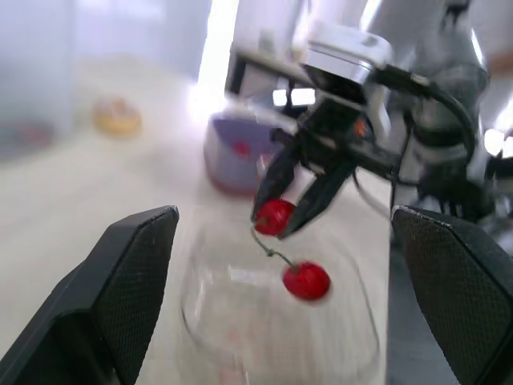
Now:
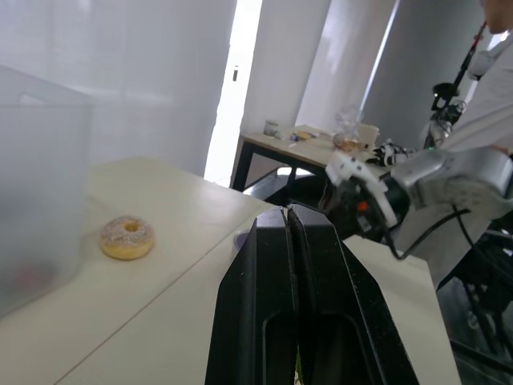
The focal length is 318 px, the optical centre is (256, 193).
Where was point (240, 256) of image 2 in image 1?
on the gripper
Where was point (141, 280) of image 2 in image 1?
[128, 149]
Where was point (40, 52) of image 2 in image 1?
out of view
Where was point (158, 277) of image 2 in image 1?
[143, 148]
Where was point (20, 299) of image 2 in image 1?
[24, 149]
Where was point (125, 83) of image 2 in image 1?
out of view
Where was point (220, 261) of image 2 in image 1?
[200, 143]
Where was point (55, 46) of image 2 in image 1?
out of view
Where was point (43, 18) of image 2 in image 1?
out of view
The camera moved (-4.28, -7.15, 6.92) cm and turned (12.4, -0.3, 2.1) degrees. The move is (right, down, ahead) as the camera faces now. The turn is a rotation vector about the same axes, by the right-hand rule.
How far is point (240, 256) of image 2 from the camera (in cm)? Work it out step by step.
In image 1: it moves with the camera, so can't triangulate
Depth by eye ≈ 7.1 cm
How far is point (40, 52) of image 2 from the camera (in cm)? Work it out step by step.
In image 1: out of view, so can't triangulate
Depth by eye ≈ 66.7 cm
